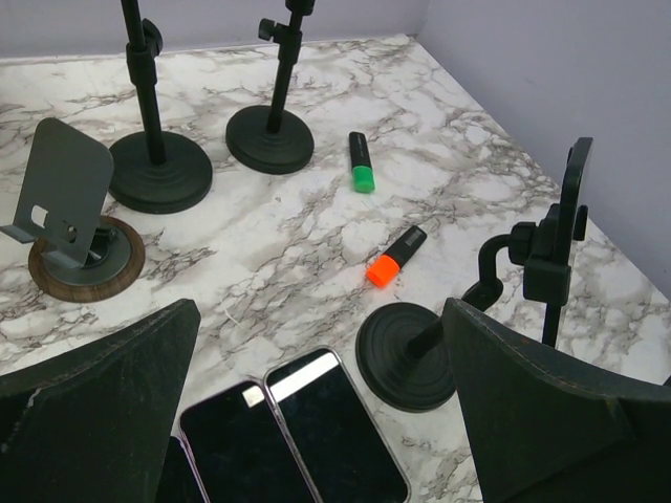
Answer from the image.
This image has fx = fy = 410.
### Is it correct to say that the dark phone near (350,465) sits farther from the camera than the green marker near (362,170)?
no

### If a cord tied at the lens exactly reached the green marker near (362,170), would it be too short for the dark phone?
no

